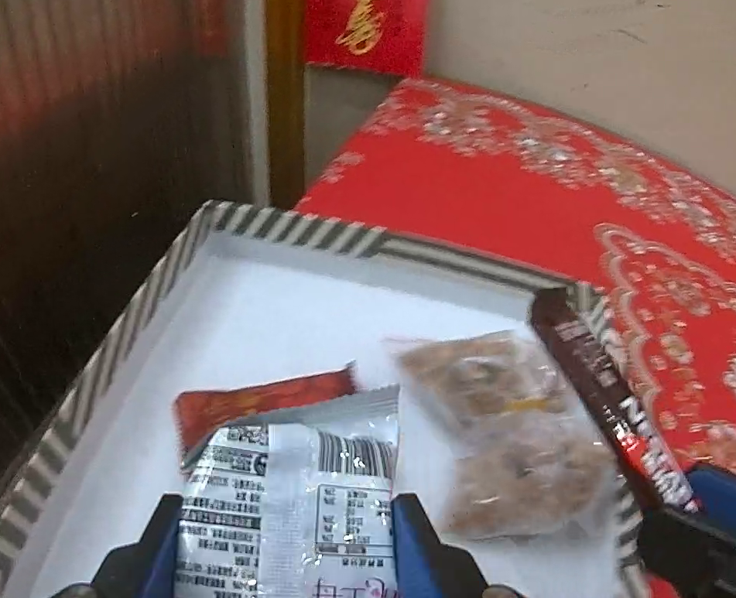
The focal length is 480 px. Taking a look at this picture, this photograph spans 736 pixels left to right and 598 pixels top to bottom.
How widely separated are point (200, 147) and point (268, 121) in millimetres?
127

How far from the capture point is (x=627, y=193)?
1.475 feet

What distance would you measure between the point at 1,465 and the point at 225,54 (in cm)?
56.1

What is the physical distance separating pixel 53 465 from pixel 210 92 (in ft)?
1.79

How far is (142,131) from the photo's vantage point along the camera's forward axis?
17.48 inches

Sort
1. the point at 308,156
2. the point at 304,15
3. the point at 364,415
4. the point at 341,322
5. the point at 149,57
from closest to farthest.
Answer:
the point at 364,415 < the point at 341,322 < the point at 149,57 < the point at 304,15 < the point at 308,156

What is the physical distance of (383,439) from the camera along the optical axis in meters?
0.12

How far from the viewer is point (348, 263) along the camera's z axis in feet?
0.85

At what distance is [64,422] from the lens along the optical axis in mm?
144

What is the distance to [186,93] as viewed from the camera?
19.93 inches

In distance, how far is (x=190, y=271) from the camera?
9.40 inches

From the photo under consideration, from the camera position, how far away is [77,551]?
0.13m

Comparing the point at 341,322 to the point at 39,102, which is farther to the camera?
the point at 39,102

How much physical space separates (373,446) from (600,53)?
68.0 cm

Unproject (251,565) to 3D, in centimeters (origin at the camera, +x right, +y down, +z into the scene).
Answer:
(-2.4, 5.9, 9.1)

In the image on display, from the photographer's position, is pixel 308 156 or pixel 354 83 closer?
pixel 354 83

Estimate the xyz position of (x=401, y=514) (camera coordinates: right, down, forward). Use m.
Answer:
(0.009, 0.050, 0.104)

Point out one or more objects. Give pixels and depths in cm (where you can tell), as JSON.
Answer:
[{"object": "stick", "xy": [611, 415], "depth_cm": 10.8}, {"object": "red candy wrapper", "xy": [263, 400]}, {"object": "silver snack packet", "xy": [293, 516], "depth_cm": 10.0}]
